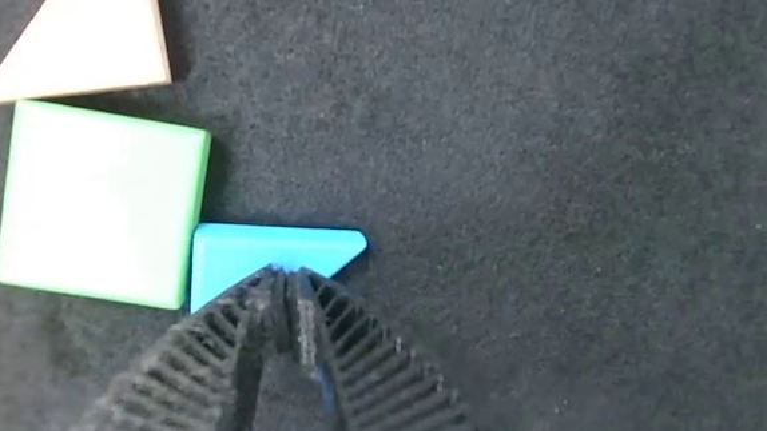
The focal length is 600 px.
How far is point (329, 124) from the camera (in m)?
0.13
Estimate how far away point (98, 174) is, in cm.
11.7
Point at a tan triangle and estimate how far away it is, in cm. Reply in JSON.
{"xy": [86, 20], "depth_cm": 11.7}
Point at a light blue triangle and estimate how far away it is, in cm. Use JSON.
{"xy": [273, 255], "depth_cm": 12.4}
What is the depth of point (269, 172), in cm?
12.9
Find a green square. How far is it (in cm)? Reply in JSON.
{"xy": [99, 200], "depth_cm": 11.8}
